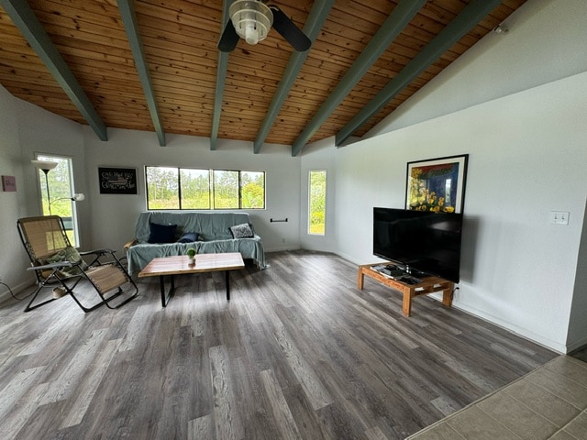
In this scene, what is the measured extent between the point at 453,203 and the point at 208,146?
182 inches

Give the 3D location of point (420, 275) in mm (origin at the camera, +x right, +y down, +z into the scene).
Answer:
(1630, 712, 3035)

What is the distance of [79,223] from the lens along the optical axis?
4.25 meters

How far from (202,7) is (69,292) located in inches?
135

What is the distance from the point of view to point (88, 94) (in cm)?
357

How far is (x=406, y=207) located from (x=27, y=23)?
4.74 meters

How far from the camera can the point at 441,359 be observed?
78.9 inches

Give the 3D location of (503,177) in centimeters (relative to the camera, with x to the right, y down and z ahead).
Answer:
(218, -44, 246)

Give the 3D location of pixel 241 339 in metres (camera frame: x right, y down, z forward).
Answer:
(-0.50, 1.15, 2.26)

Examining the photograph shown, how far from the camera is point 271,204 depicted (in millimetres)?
5723

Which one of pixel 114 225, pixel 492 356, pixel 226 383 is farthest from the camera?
pixel 114 225

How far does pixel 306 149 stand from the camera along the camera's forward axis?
5805mm

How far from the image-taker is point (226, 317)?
8.74ft

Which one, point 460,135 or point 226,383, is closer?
point 226,383

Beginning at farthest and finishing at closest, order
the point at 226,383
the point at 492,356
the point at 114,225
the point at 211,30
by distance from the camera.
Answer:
the point at 114,225, the point at 211,30, the point at 492,356, the point at 226,383

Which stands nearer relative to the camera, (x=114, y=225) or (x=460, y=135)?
(x=460, y=135)

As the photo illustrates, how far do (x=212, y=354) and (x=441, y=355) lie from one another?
200cm

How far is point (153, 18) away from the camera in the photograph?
254 centimetres

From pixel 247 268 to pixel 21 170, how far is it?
3.59 meters

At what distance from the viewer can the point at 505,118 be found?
2.42 m

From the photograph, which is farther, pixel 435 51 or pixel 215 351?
pixel 435 51

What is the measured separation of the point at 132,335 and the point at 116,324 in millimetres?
369

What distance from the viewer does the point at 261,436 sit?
4.47ft
